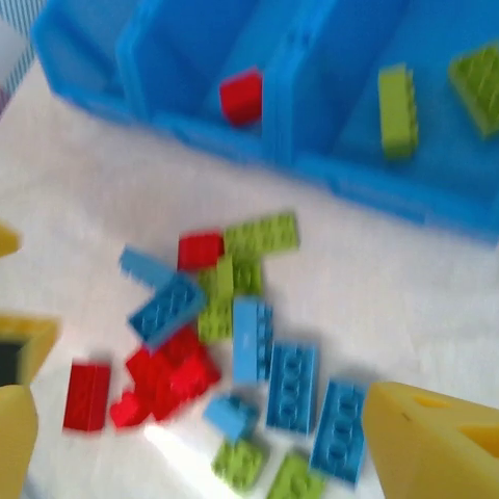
closest to claw, the light blue brick located at [294, 366] or the lime green brick located at [491, 85]: The light blue brick.
